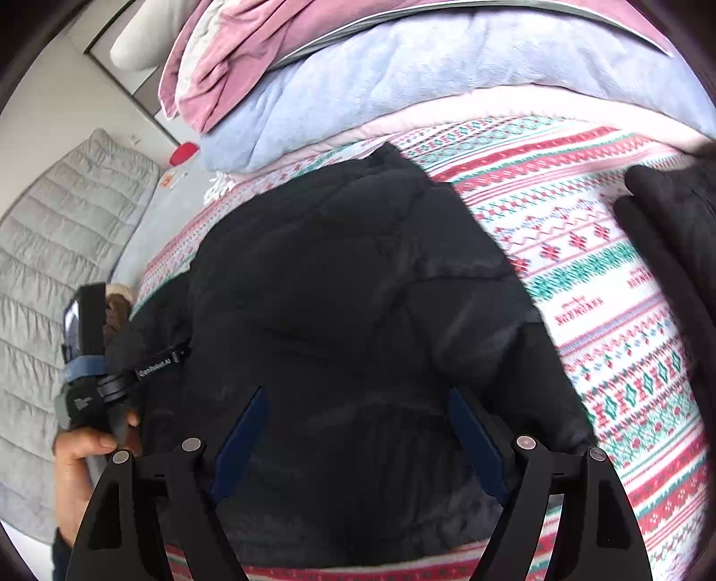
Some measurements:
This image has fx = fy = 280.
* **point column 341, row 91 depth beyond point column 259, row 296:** 0.059 metres
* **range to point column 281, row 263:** 0.214 metres
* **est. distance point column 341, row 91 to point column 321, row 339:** 0.312 metres
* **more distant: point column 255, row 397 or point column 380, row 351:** point column 380, row 351
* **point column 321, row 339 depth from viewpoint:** 0.179 metres
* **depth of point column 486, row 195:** 0.221 metres
